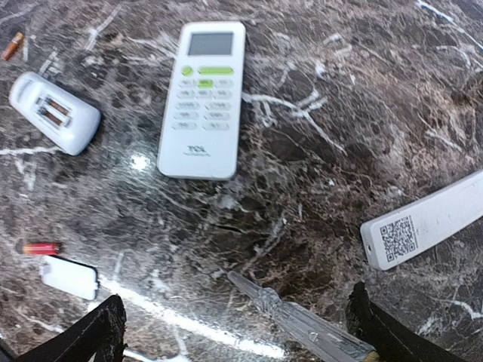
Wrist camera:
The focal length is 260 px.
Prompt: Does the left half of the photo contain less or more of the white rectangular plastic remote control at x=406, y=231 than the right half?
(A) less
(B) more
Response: A

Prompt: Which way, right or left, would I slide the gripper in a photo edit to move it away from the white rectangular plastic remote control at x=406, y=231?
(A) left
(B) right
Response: A

